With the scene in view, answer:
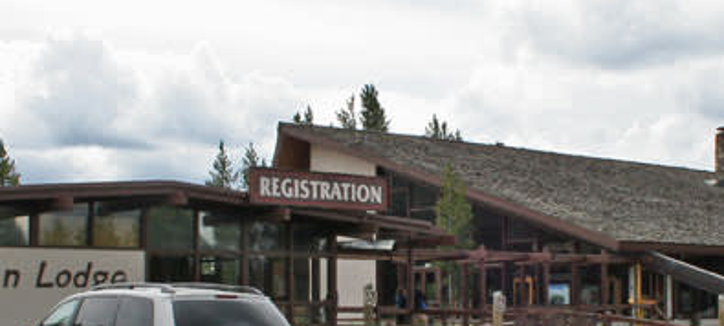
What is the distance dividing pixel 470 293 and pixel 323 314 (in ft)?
36.9

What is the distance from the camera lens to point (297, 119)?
7642cm

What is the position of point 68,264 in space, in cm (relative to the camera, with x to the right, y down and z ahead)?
(-590, 206, 2367)

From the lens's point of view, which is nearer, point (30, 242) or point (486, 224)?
point (30, 242)

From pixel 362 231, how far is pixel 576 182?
57.0 feet

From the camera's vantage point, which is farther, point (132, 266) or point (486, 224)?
point (486, 224)

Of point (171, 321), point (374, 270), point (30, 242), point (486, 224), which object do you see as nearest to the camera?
point (171, 321)

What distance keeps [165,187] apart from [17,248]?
10.1 ft

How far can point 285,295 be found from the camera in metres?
27.2

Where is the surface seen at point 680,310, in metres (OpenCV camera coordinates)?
(10.62, 4.91, 37.82)

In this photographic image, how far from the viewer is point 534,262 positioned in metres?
34.6

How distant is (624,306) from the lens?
36131 mm

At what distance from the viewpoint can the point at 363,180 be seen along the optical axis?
26.5 meters

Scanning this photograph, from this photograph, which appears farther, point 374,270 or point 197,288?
point 374,270

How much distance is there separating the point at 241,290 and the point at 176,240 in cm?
1296

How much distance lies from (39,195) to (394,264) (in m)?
15.8

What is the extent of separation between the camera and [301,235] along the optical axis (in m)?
27.7

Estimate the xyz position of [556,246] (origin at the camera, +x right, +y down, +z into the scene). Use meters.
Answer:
(6.27, 2.69, 36.97)

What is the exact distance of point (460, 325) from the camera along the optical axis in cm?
3365

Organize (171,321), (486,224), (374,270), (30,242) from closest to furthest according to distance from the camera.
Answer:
(171,321)
(30,242)
(374,270)
(486,224)

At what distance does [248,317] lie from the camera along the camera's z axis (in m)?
12.2

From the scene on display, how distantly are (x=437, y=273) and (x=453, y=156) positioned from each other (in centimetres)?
707

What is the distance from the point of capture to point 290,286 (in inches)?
1076
